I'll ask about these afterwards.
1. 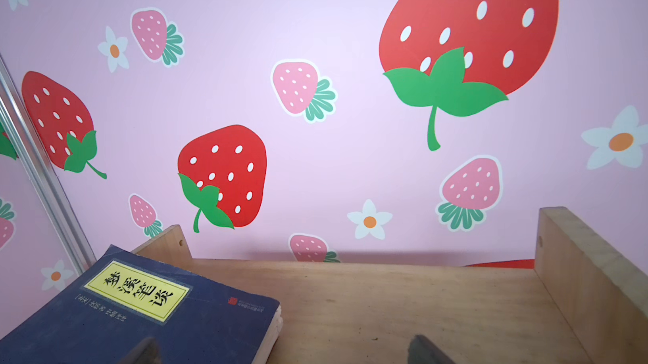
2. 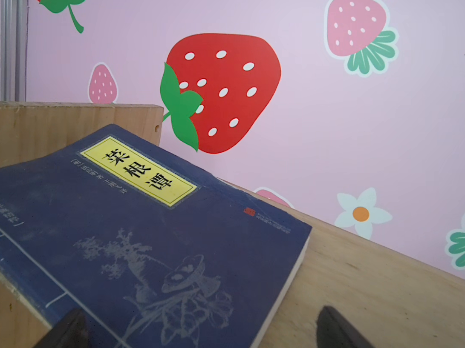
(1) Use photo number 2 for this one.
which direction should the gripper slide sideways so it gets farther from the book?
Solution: right
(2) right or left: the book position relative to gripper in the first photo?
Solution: left
